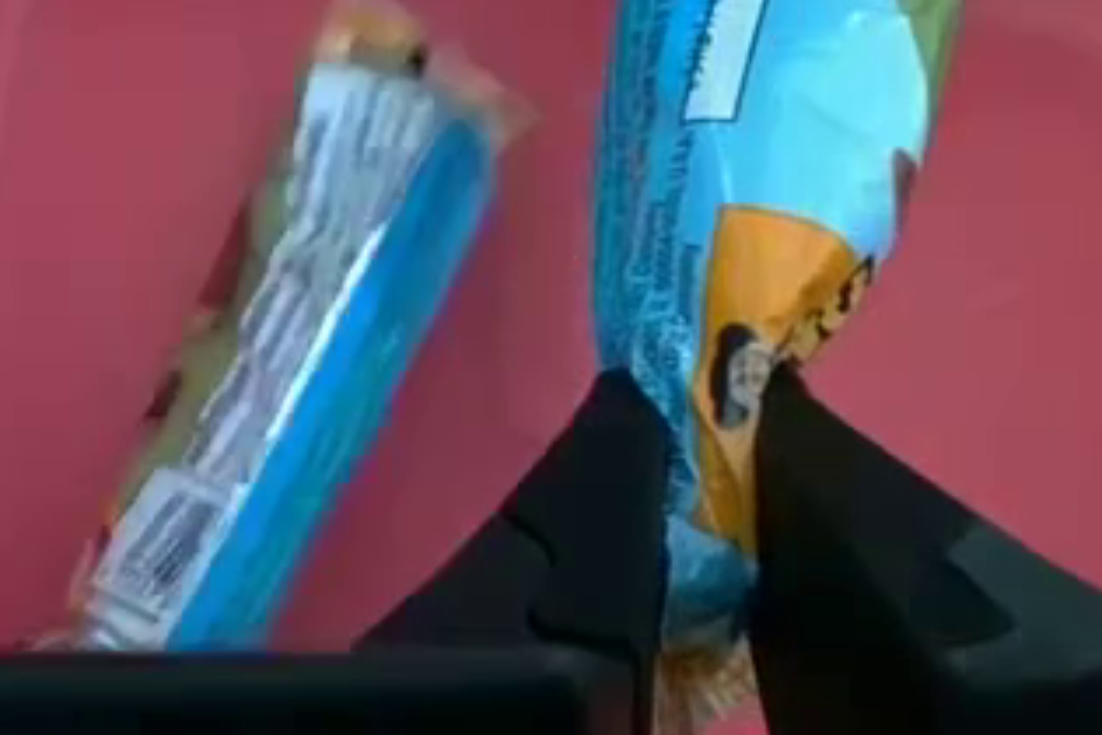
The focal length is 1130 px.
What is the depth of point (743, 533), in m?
0.090
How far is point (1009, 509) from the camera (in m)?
0.196
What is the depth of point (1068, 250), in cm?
21.1
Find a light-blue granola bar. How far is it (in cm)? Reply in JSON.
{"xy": [767, 113], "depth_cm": 9.8}
